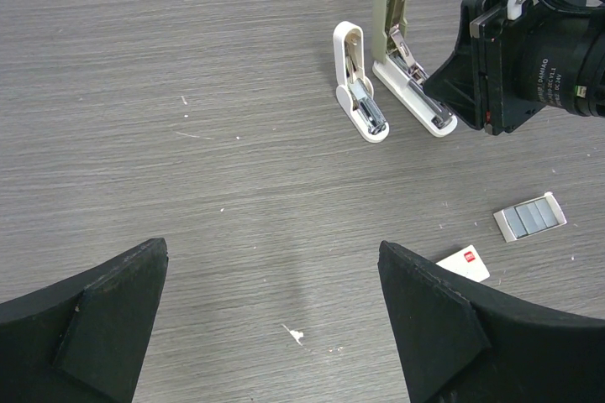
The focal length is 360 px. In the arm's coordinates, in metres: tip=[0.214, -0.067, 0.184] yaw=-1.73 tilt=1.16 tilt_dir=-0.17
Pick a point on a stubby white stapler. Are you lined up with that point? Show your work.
Stubby white stapler: at (355, 91)
Where the gripper would land if it went straight down: (264, 280)
Error right in the picture ≈ 0.085 m
Error up in the picture ≈ 0.176 m
Picture right, in the arm's axes = (cos(yaw), sin(yaw)) = (cos(-1.73), sin(-1.73)) = (-0.159, -0.987)
Picture up, in the arm's axes = (-sin(yaw), cos(yaw)) = (0.987, -0.159)
Move = error right * picture right + error up * picture up = 0.085 * (-0.159, -0.987) + 0.176 * (0.987, -0.159) = (0.160, -0.112) m
Target = tip + move = (0.214, -0.067) + (0.160, -0.112) = (0.374, -0.179) m
Length of the move = sqrt(0.160^2 + (-0.112)^2) = 0.195 m
Lined up (within 0.02 m)? 0.195 >= 0.02, so no
